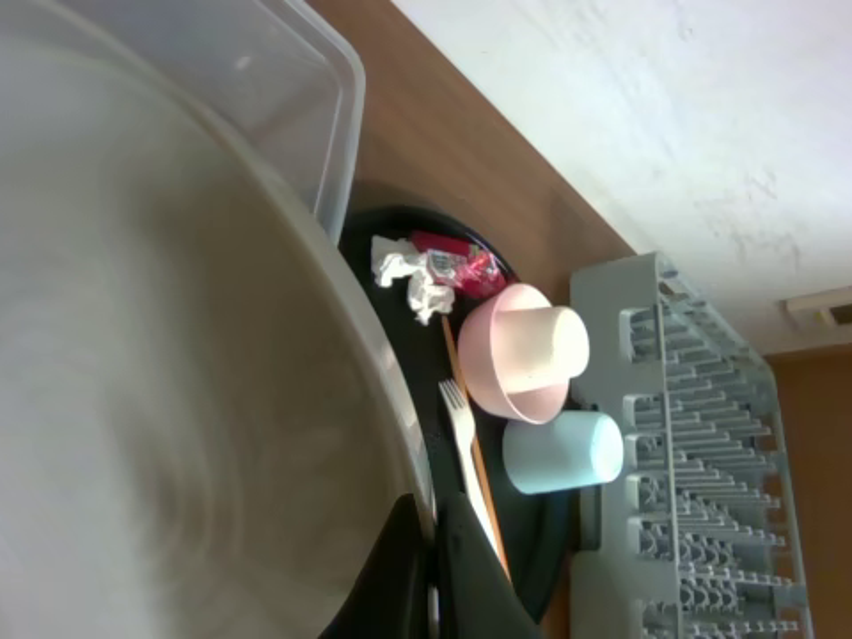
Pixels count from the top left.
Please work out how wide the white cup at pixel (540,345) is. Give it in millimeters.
77 millimeters
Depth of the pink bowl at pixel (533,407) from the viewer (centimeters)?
48.8 centimeters
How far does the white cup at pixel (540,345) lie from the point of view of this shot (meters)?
0.455 meters
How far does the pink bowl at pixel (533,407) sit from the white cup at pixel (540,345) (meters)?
0.063 meters
